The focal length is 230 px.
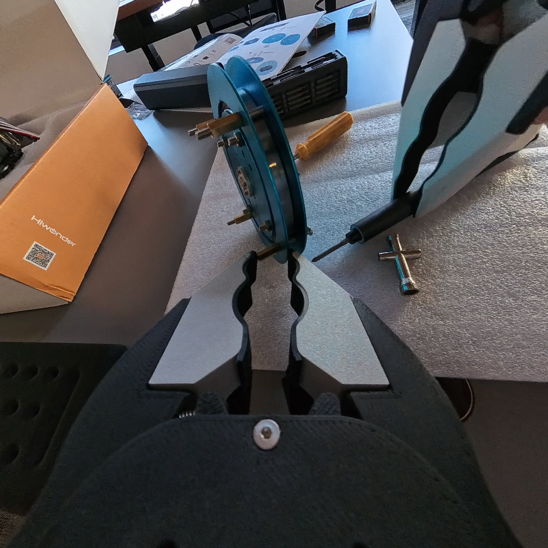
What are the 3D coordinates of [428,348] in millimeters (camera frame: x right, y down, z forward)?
(89, 43, 132)

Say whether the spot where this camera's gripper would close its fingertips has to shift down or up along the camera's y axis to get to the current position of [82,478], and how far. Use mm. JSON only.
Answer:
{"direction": "down", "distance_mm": 56}

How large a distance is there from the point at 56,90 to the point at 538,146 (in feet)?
1.801

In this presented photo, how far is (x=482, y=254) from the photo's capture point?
5.91 inches

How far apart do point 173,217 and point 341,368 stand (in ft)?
0.833

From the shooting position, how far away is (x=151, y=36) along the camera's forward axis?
42.77 inches

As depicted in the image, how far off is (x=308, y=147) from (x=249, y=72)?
0.149 metres

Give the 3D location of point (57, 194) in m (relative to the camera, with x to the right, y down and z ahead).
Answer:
(-0.215, -0.079, 0.228)

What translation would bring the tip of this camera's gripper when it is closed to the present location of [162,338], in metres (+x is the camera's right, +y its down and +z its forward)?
(-0.037, 0.036, -0.075)

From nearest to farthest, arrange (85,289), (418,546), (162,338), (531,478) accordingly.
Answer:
(418,546)
(162,338)
(531,478)
(85,289)

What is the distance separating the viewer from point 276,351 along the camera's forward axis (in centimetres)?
15.4

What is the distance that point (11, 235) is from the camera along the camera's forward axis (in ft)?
0.621

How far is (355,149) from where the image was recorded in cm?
23.4

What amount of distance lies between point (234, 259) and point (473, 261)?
0.174m

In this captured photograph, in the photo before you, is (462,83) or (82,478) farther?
(462,83)

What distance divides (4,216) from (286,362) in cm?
25.3

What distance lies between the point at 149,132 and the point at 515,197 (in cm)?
49.8

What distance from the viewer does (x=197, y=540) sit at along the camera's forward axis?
1.48 inches

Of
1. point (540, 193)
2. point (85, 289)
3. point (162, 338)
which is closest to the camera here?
point (162, 338)

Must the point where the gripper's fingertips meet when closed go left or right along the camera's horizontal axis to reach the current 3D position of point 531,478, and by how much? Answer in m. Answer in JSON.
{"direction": "right", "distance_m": 0.113}

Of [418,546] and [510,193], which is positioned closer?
[418,546]

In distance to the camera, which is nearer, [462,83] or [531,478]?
[531,478]

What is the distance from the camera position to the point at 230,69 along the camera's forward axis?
0.113 metres

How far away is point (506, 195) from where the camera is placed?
6.54 inches

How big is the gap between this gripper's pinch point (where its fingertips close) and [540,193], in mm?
191

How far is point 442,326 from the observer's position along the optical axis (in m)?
0.136

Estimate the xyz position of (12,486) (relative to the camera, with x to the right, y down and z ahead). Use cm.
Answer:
(-15.7, 12.7, 13.8)
